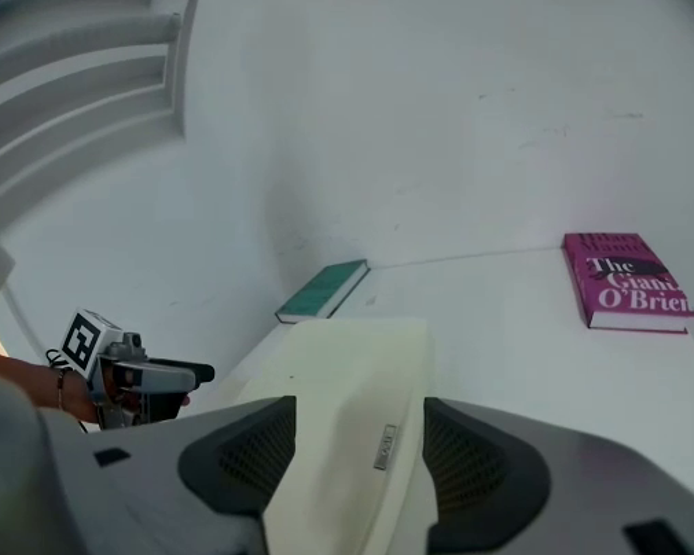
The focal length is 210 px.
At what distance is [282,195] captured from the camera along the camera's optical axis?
64.7 cm

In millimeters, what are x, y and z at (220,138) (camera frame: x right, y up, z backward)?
(-469, 524, -635)

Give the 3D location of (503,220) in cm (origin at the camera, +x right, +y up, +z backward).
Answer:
(32.1, 12.2, -36.2)

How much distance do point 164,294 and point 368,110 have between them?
36.97 inches

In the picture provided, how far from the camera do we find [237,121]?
55.9 centimetres

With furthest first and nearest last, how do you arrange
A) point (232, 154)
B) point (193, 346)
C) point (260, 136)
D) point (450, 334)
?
point (193, 346)
point (232, 154)
point (260, 136)
point (450, 334)

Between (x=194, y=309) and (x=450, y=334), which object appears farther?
(x=194, y=309)

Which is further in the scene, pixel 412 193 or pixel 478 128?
pixel 412 193

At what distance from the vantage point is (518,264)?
34.2cm

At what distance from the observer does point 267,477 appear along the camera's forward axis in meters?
0.060

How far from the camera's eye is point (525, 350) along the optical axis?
0.202 meters

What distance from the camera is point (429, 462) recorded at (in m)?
0.070

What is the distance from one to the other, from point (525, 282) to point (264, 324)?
104.4 cm

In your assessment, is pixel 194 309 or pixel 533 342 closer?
pixel 533 342

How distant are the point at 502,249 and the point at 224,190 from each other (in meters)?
0.996

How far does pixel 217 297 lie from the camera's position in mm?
849

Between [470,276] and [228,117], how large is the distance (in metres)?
0.869

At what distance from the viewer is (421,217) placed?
18.14 inches

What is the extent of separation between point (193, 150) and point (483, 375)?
1.246 metres

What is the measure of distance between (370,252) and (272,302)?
2.214 feet

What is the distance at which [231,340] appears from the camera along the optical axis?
2.868 ft

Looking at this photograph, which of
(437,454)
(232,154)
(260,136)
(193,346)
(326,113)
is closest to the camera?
(437,454)

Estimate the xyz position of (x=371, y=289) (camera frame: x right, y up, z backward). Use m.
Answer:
(0.061, -0.029, -0.505)
